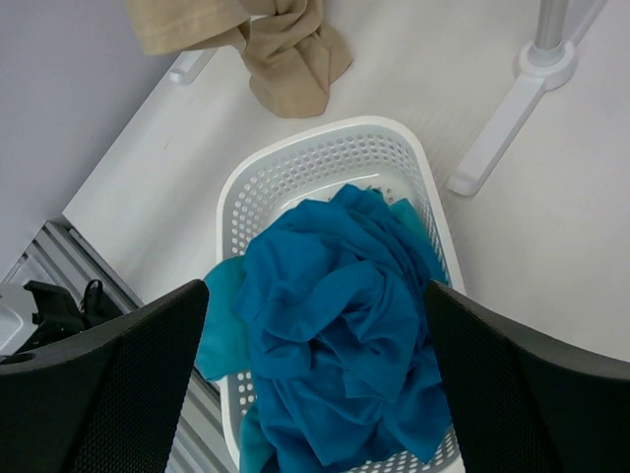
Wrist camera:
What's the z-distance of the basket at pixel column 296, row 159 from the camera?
46.3 cm.

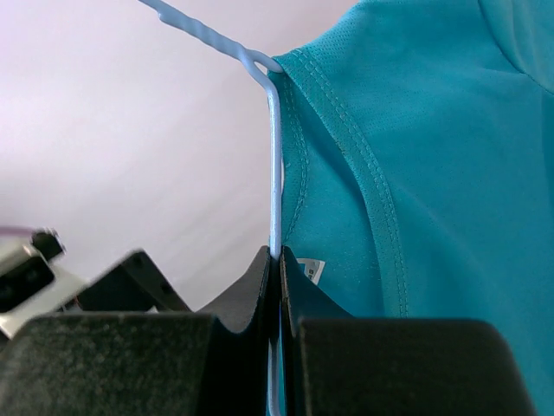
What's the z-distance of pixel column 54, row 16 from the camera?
47.7 cm.

